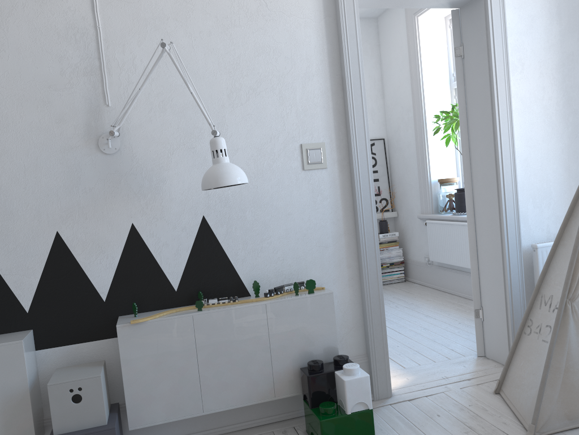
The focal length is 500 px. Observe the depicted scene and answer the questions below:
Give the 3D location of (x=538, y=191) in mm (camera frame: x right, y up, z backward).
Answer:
(1413, 170, -2851)

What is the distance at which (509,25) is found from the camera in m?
2.76

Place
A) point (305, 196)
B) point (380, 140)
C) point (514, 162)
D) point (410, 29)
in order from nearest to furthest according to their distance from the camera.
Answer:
1. point (305, 196)
2. point (514, 162)
3. point (410, 29)
4. point (380, 140)

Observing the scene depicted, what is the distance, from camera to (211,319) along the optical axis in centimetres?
220

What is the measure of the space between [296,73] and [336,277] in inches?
40.6

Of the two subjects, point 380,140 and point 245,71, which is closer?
point 245,71

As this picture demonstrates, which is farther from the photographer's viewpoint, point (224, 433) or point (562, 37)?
point (562, 37)

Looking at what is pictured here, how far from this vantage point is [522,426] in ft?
7.13

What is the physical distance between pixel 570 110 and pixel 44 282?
292cm

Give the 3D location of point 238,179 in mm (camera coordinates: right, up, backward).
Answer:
(-208, 174, -2064)

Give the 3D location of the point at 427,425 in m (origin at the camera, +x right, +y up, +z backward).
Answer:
(0.62, -0.92, -2.27)

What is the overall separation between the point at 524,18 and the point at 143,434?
2.91 meters

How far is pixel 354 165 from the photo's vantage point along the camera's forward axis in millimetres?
2491

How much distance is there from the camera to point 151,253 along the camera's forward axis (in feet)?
7.53

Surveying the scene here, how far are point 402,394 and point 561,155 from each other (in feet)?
5.36

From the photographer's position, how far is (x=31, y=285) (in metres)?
2.16

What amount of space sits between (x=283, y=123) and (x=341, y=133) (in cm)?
30

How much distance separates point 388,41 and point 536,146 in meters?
3.00

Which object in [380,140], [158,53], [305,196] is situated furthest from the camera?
[380,140]

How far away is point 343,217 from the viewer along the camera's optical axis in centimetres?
254

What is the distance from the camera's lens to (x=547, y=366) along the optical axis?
2082mm

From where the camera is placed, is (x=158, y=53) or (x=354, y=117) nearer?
(x=158, y=53)

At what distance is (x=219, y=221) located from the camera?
2372 mm
